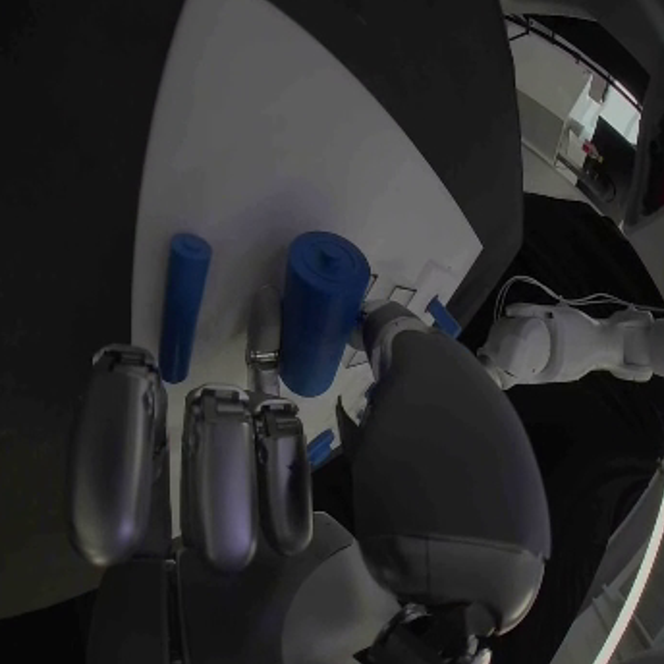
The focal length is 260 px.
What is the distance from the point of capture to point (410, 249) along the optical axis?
0.197 m

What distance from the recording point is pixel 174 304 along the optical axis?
0.259ft

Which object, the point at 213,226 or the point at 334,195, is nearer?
the point at 213,226

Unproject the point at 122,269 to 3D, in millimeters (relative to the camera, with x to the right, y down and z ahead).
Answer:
(-74, -20, 73)

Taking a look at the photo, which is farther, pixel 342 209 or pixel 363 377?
pixel 363 377

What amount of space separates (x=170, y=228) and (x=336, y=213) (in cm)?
7.8

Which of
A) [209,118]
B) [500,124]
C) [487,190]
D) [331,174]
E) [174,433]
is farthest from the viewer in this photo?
[487,190]

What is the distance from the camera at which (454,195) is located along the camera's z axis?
0.638 ft

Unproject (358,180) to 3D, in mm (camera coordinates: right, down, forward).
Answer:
(14, -61, 122)

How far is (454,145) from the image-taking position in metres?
0.156

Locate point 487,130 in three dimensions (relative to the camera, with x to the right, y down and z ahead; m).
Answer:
(0.129, -0.134, 0.172)

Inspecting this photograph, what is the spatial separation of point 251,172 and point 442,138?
12.7 centimetres

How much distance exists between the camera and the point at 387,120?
11.1cm

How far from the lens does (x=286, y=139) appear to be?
0.287 feet

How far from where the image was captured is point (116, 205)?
0.202 ft

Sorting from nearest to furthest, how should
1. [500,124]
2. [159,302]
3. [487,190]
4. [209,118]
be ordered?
1. [209,118]
2. [159,302]
3. [500,124]
4. [487,190]

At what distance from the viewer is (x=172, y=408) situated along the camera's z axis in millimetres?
124

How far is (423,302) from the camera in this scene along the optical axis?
27.1 cm

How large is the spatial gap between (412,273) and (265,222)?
0.154 m

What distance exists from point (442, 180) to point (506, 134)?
0.113m

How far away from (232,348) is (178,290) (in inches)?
2.25

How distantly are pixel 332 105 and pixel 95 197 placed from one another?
3.49 inches
